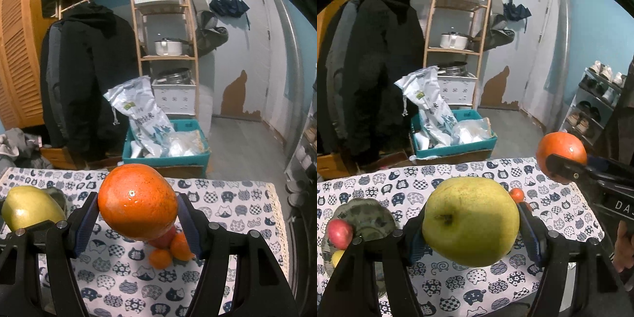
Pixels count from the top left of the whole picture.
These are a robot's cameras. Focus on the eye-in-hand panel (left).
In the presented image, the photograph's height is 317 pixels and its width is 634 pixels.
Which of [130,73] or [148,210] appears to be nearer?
[148,210]

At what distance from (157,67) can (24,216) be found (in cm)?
104.5

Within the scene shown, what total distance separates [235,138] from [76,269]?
1.433 m

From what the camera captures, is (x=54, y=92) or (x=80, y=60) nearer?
(x=80, y=60)

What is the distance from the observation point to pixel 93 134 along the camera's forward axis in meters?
0.702

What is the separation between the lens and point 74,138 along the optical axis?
623mm

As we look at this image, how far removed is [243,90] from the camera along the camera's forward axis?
4.365 feet

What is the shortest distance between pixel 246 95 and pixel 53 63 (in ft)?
5.692

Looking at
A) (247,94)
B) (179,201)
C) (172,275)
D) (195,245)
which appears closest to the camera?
(195,245)

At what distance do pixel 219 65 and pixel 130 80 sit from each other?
1.156 meters

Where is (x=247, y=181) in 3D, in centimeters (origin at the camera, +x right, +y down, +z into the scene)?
(28.6, 7.2, 41.4)

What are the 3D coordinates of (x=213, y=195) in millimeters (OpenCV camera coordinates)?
(157, 102, 398)

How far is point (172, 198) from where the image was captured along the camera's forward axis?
0.102 meters

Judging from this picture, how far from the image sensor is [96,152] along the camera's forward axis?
0.923 m

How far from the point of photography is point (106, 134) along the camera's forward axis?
2.321ft

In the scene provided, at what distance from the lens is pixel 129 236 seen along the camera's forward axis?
3.65 inches

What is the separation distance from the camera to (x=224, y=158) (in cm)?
107.4
